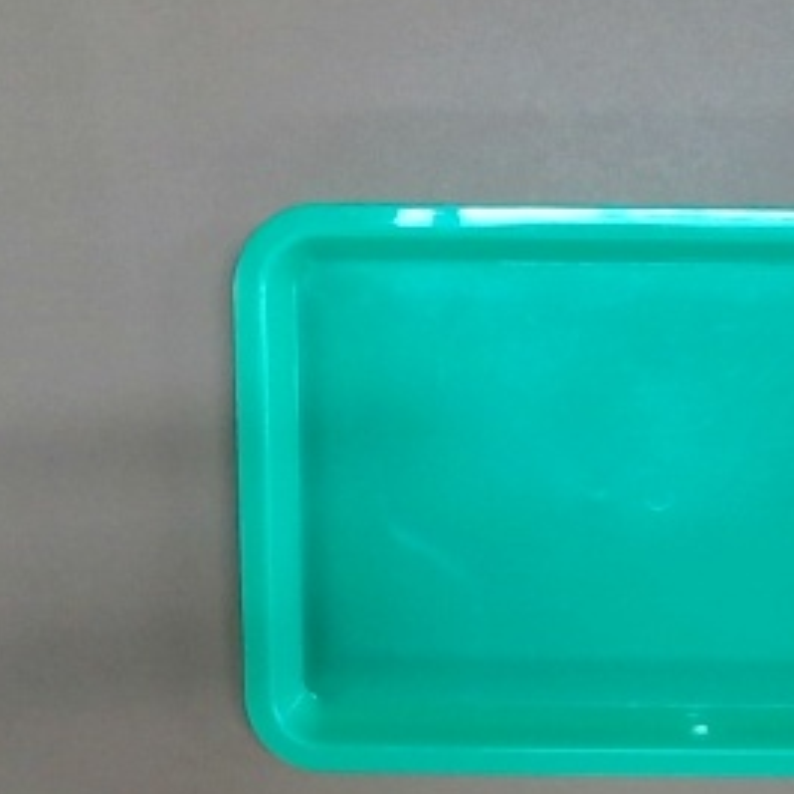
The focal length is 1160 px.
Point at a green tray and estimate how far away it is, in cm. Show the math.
Pixel: (604, 485)
Edge pixels: (606, 772), (613, 208)
Size in the image = sqrt((613 - 606)^2 + (772 - 208)^2) = 564 px
Physical size ≈ 26.1 cm
Distance from the camera = focal length * physical size / size in the image = 1160 * 26.1 / 564 = 53.7 cm
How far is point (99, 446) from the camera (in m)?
0.549
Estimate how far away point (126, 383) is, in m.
0.542
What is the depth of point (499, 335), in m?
0.534
